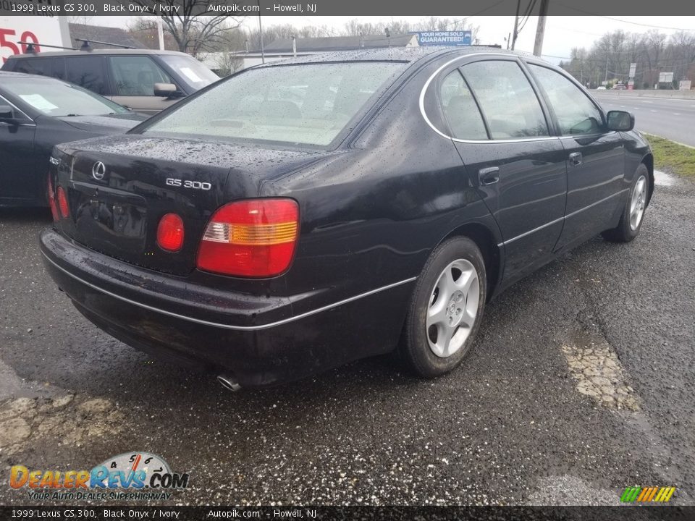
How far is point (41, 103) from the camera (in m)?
5.57
